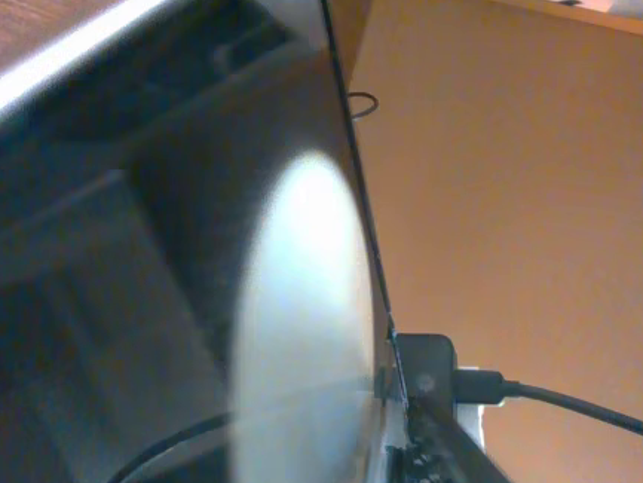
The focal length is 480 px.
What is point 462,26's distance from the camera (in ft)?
2.543

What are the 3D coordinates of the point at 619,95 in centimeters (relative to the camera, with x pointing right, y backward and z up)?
(45.2, -69.5, 22.0)

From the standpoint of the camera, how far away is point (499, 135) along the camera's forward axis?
76.1 centimetres

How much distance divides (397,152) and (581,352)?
0.447 m

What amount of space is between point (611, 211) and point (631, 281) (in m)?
0.113

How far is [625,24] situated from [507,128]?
0.224 m

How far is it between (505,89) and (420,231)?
26.6 cm

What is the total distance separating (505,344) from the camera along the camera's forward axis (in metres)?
0.783

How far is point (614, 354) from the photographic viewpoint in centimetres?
72.4

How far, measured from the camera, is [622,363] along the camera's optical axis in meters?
0.720

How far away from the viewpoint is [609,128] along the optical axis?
2.303 ft

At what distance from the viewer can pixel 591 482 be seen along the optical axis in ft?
2.477

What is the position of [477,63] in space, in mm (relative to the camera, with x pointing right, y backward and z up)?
(254, -769, 290)

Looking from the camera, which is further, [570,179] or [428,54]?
[428,54]

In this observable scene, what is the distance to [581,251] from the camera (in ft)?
2.389

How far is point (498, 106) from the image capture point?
75.9 centimetres

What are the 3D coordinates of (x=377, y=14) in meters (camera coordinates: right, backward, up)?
(0.098, -0.824, 0.389)

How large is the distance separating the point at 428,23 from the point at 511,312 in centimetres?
50.2

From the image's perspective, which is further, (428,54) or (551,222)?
(428,54)

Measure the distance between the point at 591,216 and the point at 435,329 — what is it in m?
0.312

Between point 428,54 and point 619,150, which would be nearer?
point 619,150
